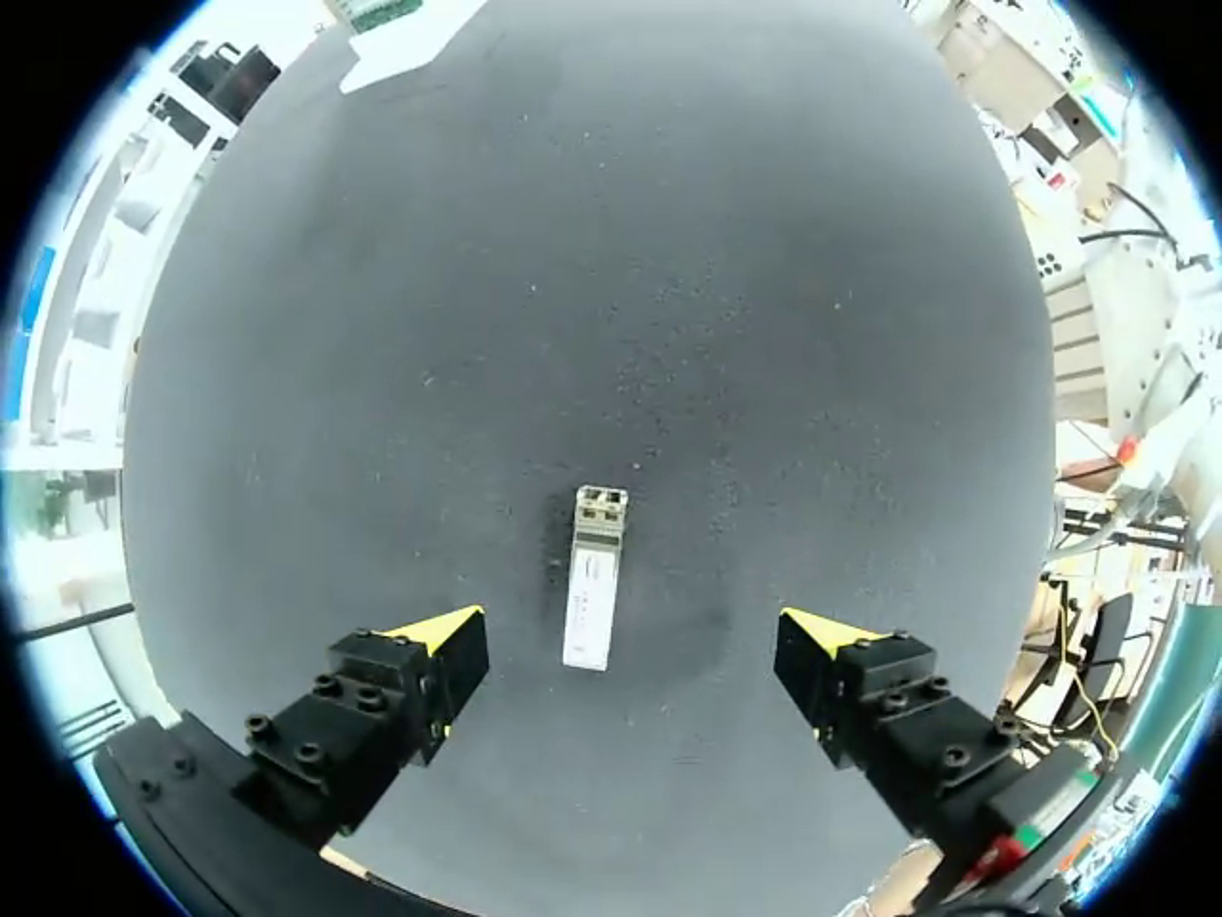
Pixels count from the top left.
> What distance separates the optical module from the camera?
Approximately 10.8 cm
> Can I get the width of the optical module?
Approximately 1.3 cm
